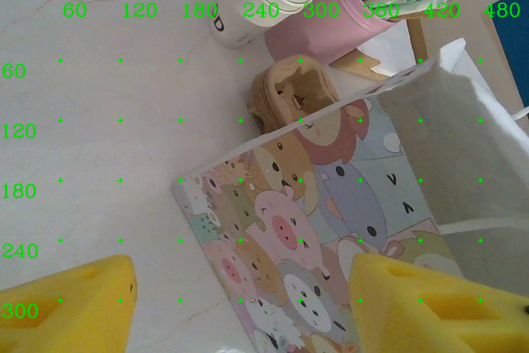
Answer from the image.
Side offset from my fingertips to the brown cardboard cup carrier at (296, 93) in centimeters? Right: 7.4 cm.
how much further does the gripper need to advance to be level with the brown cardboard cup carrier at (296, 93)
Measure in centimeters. 38.4 cm.
